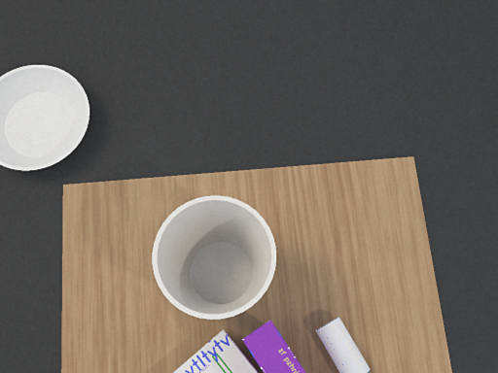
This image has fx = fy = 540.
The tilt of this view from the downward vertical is 16°.
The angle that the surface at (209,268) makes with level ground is 0°.
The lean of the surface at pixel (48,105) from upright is 90°.
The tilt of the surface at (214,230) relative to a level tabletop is 82°.
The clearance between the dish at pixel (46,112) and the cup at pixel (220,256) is 13 centimeters.
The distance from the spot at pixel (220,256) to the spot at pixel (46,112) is 20 centimeters.
